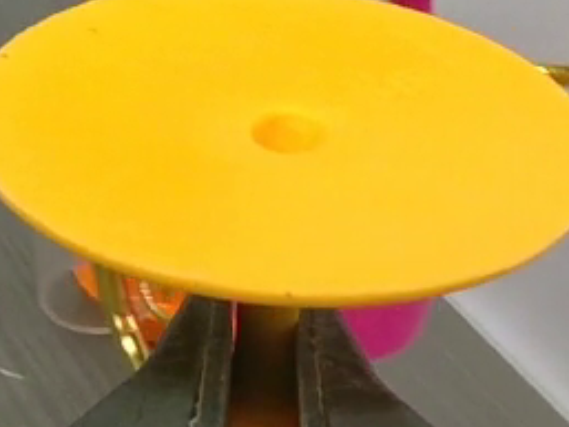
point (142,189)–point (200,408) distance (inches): 1.0
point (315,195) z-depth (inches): 4.2
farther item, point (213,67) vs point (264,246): point (213,67)
